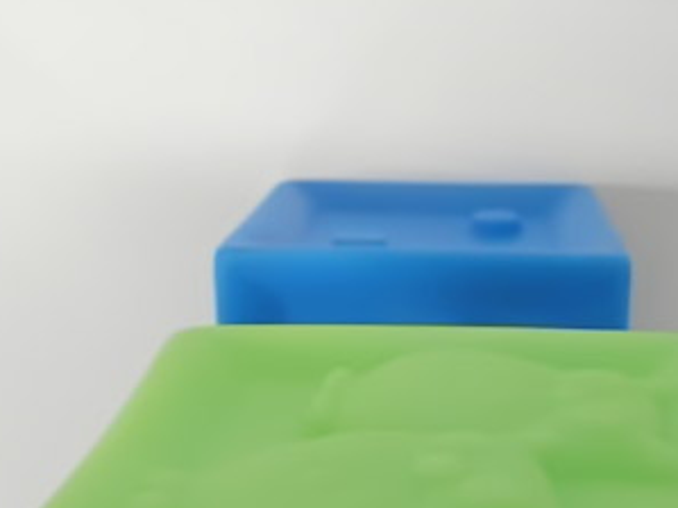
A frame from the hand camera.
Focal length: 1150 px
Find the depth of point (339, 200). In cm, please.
18.6

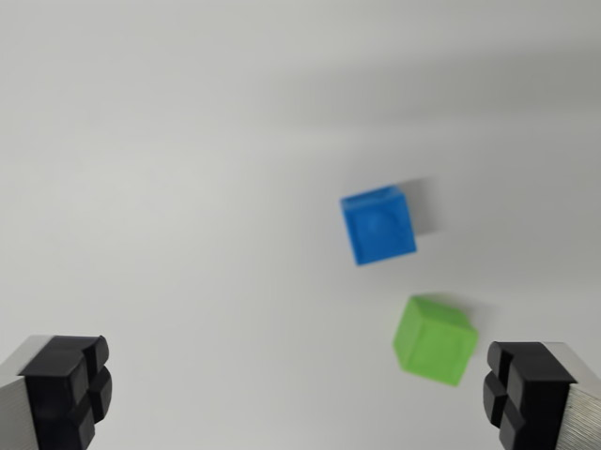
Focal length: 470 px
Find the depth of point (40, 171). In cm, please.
45.8

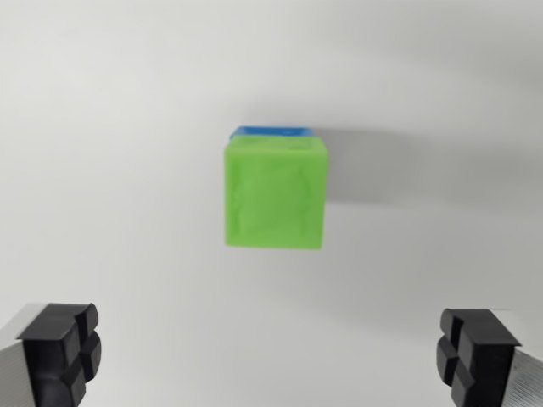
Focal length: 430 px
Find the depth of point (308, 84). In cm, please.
31.3

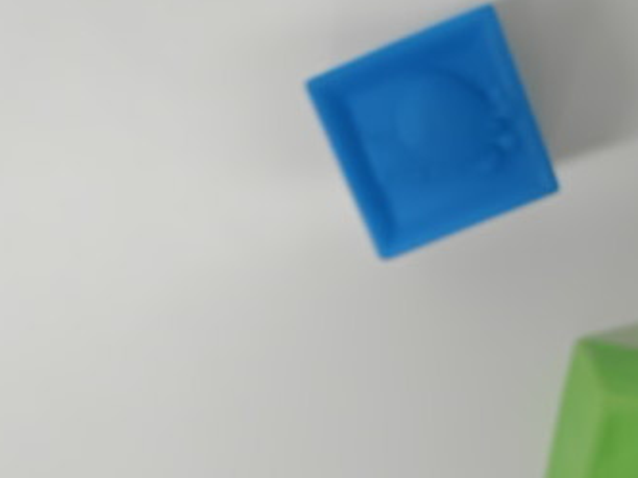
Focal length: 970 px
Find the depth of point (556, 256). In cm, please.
31.9

